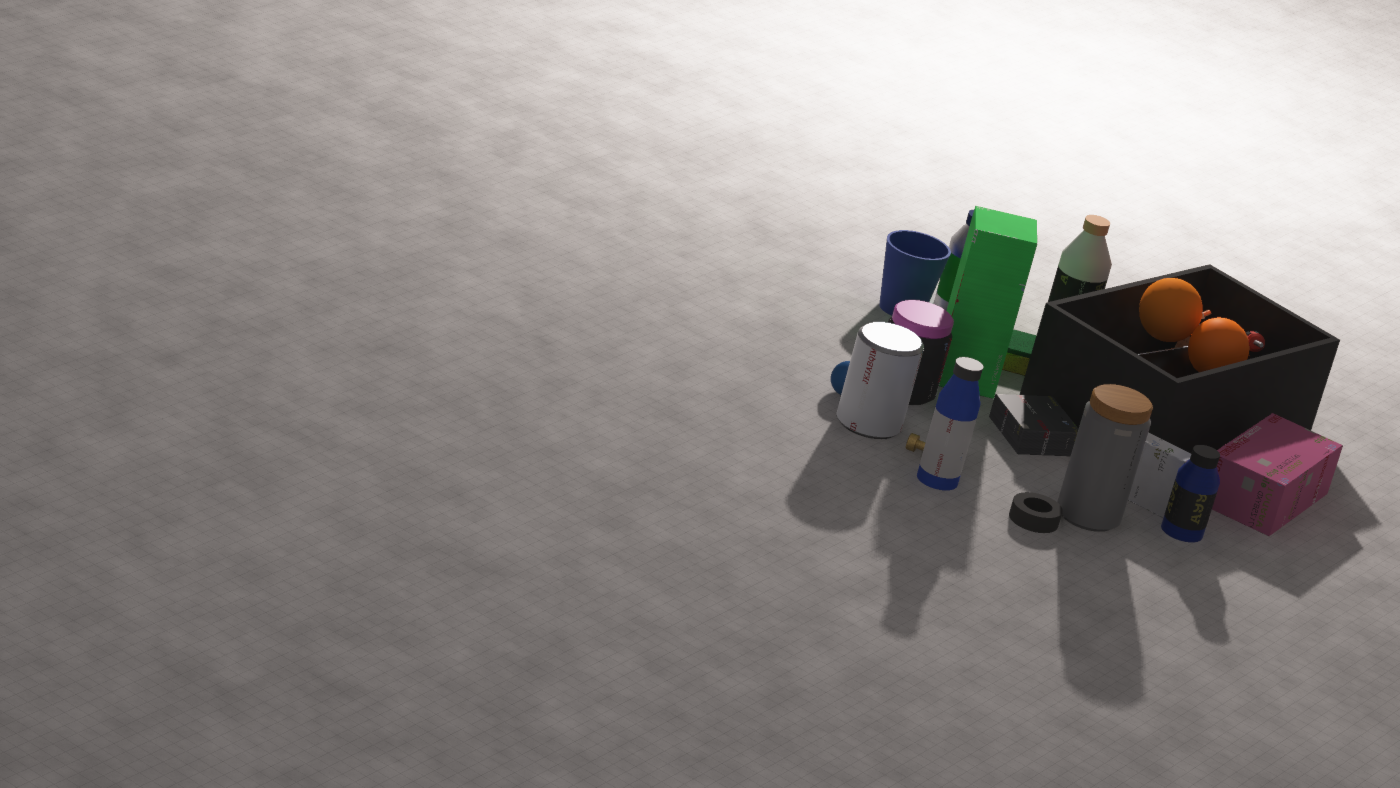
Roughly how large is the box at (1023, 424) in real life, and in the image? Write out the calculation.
True size ≈ 9.2 cm
Endpoints: (994, 423), (1077, 427)
Apparent size = √((1077 - 994)² + (427 - 423)²) = 83 px
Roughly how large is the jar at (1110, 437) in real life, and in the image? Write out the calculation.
True size ≈ 15.9 cm
Endpoints: (1083, 528), (1126, 387)
Apparent size = √((1126 - 1083)² + (528 - 387)²) = 147 px
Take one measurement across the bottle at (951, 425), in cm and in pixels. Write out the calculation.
True size ≈ 15.0 cm
Endpoints: (935, 488), (970, 358)
Apparent size = √((970 - 935)² + (488 - 358)²) = 135 px
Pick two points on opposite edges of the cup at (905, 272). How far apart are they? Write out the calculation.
True size ≈ 6.6 cm
Endpoints: (883, 270), (939, 277)
Apparent size = √((939 - 883)² + (277 - 270)²) = 56 px
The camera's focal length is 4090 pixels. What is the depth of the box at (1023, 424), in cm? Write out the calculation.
Distance from the camera = focal length × true size / apparent size = 4090 × 9.2 / 83 = 453.3 cm
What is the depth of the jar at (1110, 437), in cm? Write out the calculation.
Distance from the camera = focal length × true size / apparent size = 4090 × 15.9 / 147 = 442.4 cm
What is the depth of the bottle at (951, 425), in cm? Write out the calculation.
Distance from the camera = focal length × true size / apparent size = 4090 × 15.0 / 135 = 454.4 cm
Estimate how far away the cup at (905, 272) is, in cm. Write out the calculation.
Distance from the camera = focal length × true size / apparent size = 4090 × 6.6 / 56 = 482.0 cm
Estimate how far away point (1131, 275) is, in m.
5.045
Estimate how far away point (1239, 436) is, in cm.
453.8
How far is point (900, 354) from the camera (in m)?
4.430
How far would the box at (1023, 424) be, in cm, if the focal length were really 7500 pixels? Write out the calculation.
Distance from the camera = focal length × true size / apparent size = 7500 × 9.2 / 83 = 831.3 cm
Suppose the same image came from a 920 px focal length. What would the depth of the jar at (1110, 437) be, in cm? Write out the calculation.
Distance from the camera = focal length × true size / apparent size = 920 × 15.9 / 147 = 99.5 cm
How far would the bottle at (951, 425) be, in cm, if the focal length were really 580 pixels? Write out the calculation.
Distance from the camera = focal length × true size / apparent size = 580 × 15.0 / 135 = 64.4 cm
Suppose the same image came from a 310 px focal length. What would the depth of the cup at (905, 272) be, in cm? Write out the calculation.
Distance from the camera = focal length × true size / apparent size = 310 × 6.6 / 56 = 36.5 cm
